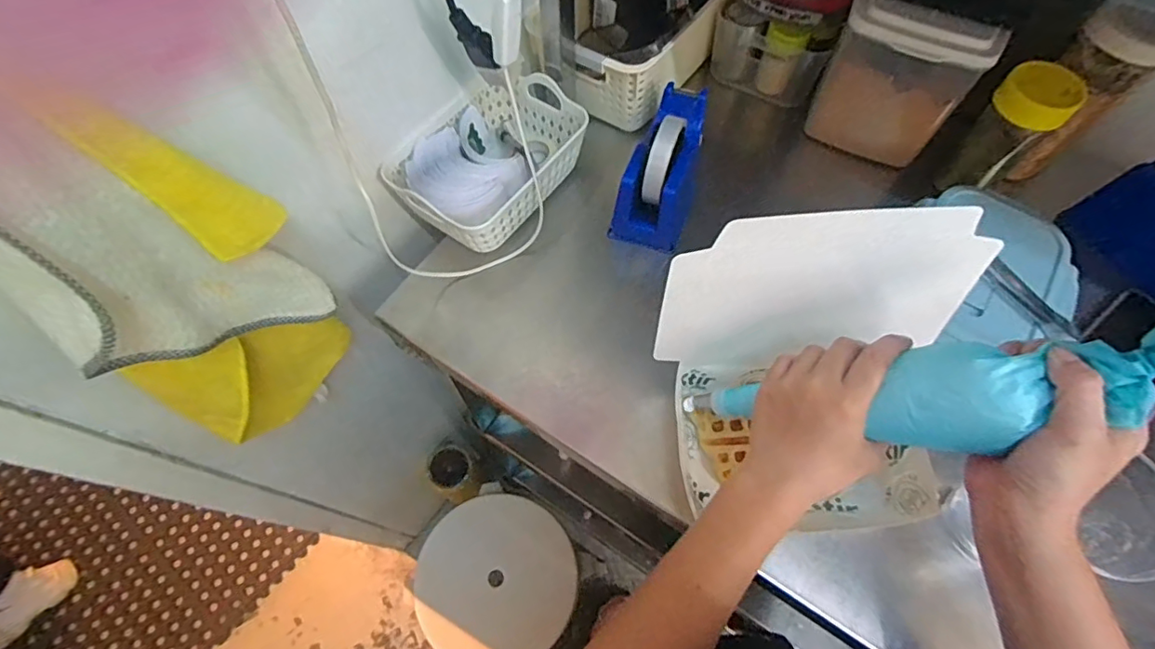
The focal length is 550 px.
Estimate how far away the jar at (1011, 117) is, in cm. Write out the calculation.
Edges: (939, 191), (1064, 66)
Real span ≈ 18.2 cm
Span in the image = √((1064 − 939)² + (191 − 66)²) = 177 px
Depth = focal length × real span ÷ span in the image = 550 × 18.2 ÷ 177 = 56.6 cm
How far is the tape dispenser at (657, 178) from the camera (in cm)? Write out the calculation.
Edges: (681, 89), (641, 246)
Real span ≈ 17.3 cm
Span in the image = √((681 − 641)² + (246 − 89)²) = 162 px
Depth = focal length × real span ÷ span in the image = 550 × 17.3 ÷ 162 = 58.7 cm
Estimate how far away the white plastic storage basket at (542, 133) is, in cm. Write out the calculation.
Edges: (423, 221), (559, 86)
Real span ≈ 21.2 cm
Span in the image = √((559 − 423)² + (221 − 86)²) = 192 px
Depth = focal length × real span ÷ span in the image = 550 × 21.2 ÷ 192 = 60.7 cm
